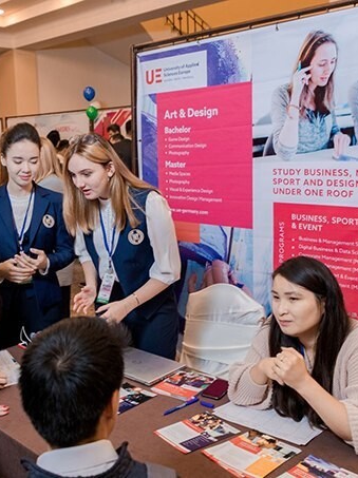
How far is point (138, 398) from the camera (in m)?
1.67
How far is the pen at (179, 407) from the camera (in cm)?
159.0
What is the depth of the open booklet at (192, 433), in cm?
143.2
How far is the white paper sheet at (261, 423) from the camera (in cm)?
147.0
